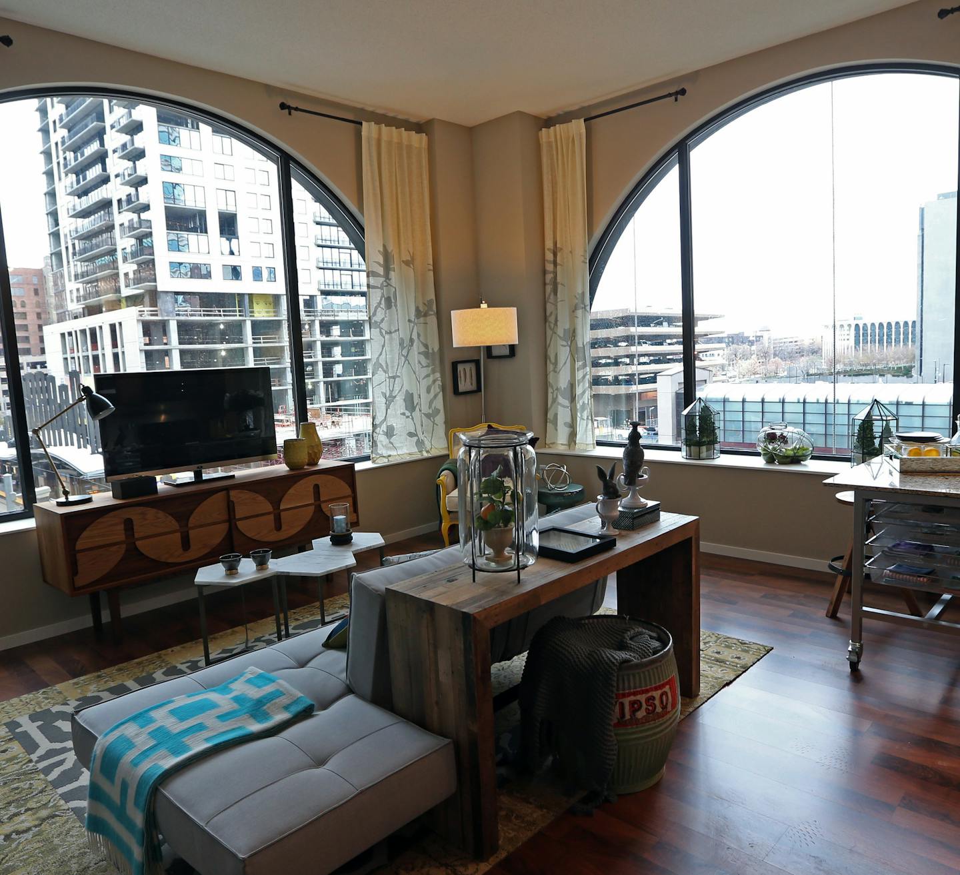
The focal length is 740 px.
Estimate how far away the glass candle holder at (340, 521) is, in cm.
364.5
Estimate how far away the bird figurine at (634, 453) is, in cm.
275.0
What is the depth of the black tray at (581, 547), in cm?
243.4
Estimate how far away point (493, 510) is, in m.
2.199
